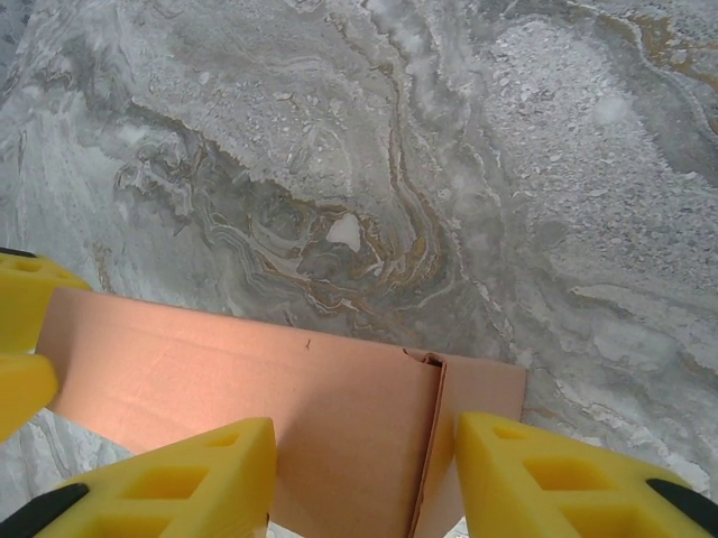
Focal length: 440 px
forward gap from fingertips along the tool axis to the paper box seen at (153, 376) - 2.9 cm
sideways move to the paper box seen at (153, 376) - left: 5.9 cm
